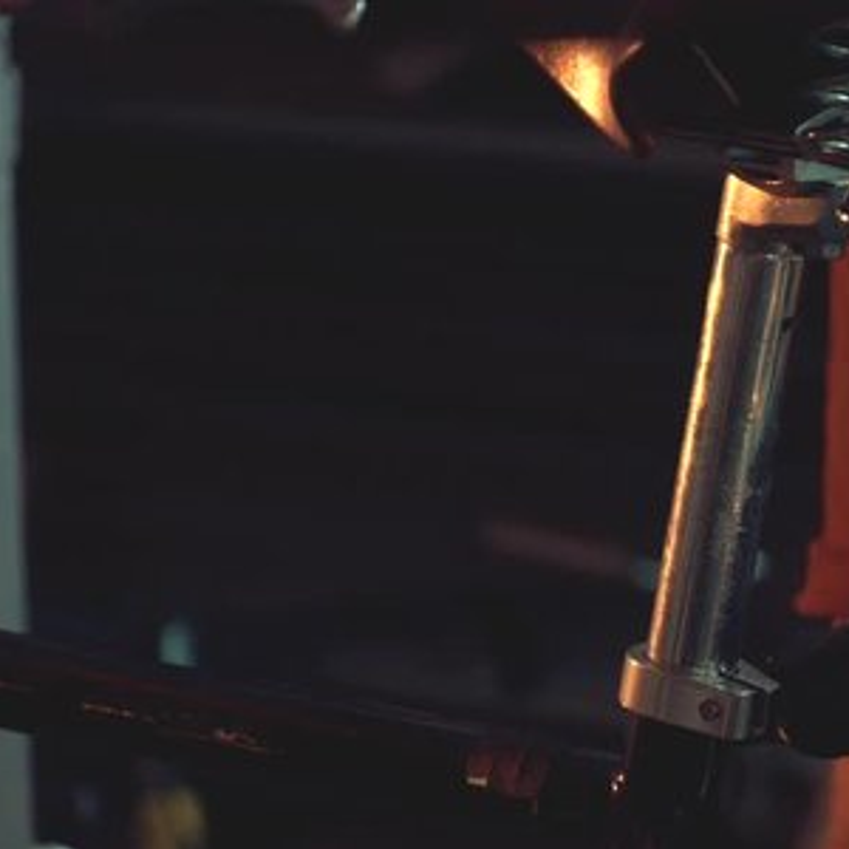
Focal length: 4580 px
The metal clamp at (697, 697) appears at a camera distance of 1.40 m.
